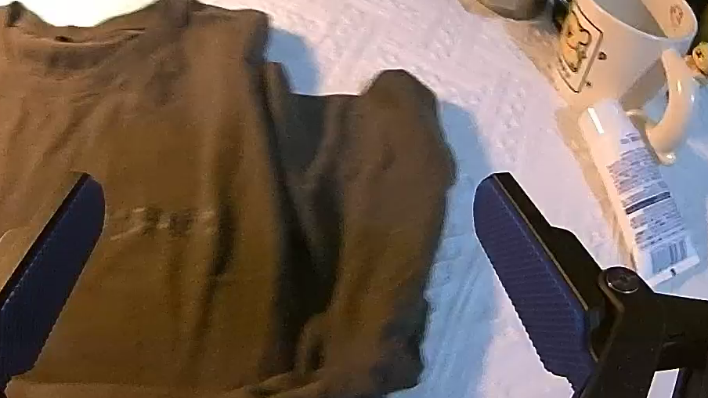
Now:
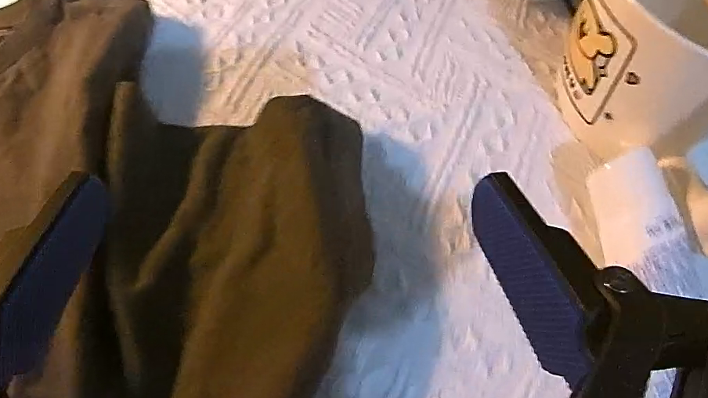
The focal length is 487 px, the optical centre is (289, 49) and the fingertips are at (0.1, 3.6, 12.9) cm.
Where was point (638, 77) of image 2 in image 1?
[605, 55]
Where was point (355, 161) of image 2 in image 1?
[435, 114]
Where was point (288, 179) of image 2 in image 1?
[398, 119]
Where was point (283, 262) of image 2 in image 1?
[403, 167]
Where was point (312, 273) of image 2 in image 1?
[425, 174]
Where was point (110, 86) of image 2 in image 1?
[261, 64]
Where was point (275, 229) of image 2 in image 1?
[392, 151]
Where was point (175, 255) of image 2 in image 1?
[326, 170]
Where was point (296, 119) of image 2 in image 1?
[398, 83]
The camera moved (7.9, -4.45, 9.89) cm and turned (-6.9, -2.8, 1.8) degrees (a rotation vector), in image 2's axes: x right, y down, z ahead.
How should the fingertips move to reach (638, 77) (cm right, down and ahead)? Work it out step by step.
Match in image 1: (605, 55)
Lens distortion: too large to triangulate
Estimated depth: about 15.1 cm
Right of the camera: about 13.4 cm
Down from the camera: about 1.1 cm
Offset = (right, down, depth) - fingertips = (13.4, 1.1, 15.1) - (0.1, 3.6, 12.9) = (13.3, -2.5, 2.2) cm
Is that point where the fingertips would close? no
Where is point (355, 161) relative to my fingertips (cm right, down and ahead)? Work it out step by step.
Match in image 1: (435, 114)
Lens distortion: small
Without the rotation = (435, 114) rotated by (6.9, 2.8, -1.8) degrees = (461, 51)
Parallax in y = 51 - 161 = -110 px
Pixels from centre = 51 - 49 = 2 px
Depth = (focal length * move down - pixels from centre * move ahead) / parallax = (487 * (-4.45) - 2 * 9.89) / (-110) = (-2167.15 - 19.78) / (-110) = -2186.93 / (-110) = 19.9 cm
Right of the camera: about 2.8 cm
Down from the camera: about 4.7 cm
Offset = (right, down, depth) - fingertips = (2.8, 4.7, 19.9) - (0.1, 3.6, 12.9) = (2.7, 1.1, 7.0) cm
Is that point where the fingertips would close? no
